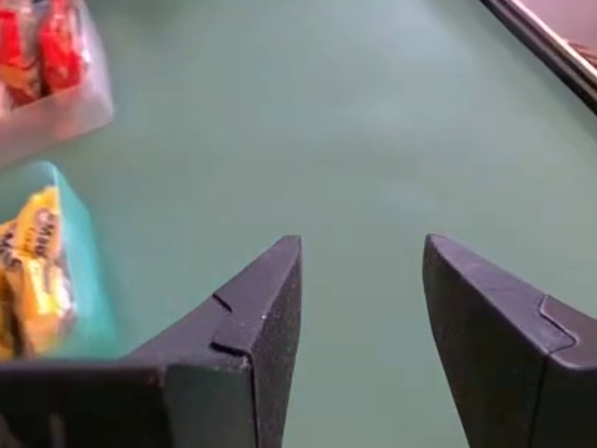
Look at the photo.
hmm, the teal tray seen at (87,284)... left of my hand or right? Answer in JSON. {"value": "left"}
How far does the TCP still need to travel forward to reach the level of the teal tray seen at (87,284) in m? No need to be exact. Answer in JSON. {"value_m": 0.24}
